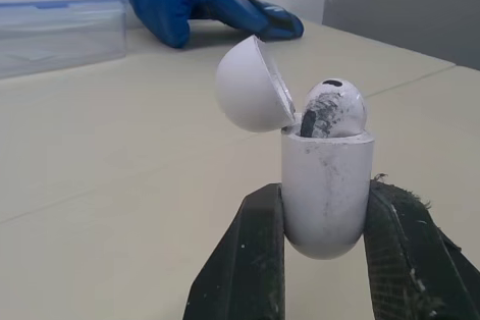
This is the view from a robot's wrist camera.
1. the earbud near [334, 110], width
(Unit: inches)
0.5 inches
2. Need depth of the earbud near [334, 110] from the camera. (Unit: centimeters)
8.1 centimeters
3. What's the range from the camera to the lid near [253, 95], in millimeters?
81 millimeters
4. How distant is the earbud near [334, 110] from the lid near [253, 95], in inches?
0.7 inches
